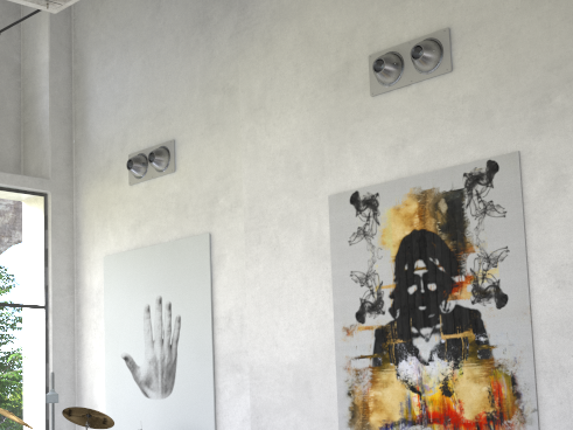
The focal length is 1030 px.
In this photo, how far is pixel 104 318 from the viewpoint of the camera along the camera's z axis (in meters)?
14.9

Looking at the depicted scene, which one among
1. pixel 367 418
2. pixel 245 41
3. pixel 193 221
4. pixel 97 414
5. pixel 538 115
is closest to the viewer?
pixel 538 115

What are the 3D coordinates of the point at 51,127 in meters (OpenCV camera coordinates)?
(-3.63, -1.35, 15.69)

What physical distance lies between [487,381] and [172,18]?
730 cm

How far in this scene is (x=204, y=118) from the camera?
13834mm

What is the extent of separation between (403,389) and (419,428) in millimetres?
427

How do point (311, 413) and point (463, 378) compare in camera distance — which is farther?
point (311, 413)

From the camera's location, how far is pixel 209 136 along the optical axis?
13.7 meters

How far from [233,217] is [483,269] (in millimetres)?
4105

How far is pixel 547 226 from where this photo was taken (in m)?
9.66

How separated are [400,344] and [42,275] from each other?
26951 mm

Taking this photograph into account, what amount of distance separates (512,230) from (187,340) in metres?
5.23

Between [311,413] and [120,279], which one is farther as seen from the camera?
[120,279]

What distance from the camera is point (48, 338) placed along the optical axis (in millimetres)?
15082

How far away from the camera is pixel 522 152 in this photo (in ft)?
32.6

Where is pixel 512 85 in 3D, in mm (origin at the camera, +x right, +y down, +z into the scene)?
(2130, -1213, 10089)

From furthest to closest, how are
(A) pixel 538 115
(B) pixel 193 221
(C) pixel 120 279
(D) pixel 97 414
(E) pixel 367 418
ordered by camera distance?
(C) pixel 120 279 → (B) pixel 193 221 → (D) pixel 97 414 → (E) pixel 367 418 → (A) pixel 538 115

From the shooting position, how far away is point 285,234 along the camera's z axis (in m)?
11.9

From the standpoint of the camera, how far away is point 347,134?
11.5 metres

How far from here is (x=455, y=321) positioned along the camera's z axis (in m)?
10.2

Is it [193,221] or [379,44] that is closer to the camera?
[379,44]

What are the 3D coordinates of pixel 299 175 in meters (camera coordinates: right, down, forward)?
(0.14, -0.44, 11.88)

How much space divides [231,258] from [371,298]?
2767 millimetres
